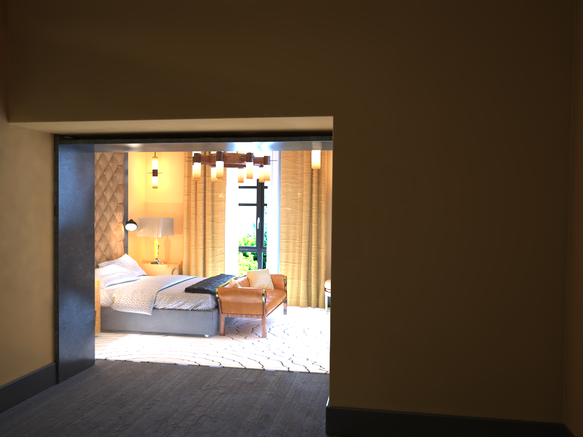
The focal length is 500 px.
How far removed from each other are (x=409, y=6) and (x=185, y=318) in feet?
14.2

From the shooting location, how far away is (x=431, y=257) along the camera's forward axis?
337 cm

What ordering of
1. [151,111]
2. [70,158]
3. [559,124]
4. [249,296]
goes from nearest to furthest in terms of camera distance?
[559,124]
[151,111]
[70,158]
[249,296]

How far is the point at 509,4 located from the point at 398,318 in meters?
2.16

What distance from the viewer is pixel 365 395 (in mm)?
3467

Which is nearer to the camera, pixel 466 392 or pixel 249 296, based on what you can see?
pixel 466 392

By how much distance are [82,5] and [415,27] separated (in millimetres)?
2413

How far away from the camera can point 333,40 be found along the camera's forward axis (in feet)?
11.3

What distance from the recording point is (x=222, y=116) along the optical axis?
3.58 metres

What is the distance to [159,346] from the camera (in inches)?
224

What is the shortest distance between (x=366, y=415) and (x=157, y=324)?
3492 millimetres

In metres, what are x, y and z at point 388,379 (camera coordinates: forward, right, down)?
(3.44, 0.66, 1.02)

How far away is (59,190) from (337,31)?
2743 millimetres

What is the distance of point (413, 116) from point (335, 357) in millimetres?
1718

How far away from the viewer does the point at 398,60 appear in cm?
336

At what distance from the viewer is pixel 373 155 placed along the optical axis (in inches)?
134

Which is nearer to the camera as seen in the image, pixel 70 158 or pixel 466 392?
pixel 466 392

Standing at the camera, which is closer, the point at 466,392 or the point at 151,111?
the point at 466,392

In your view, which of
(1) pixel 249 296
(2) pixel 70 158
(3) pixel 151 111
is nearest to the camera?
(3) pixel 151 111

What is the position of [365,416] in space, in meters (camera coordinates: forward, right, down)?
(3.45, 0.51, 1.28)

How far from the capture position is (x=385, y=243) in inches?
134

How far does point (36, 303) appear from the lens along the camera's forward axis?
422 cm

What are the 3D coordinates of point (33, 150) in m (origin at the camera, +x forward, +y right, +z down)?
(4.15, -2.12, -0.65)
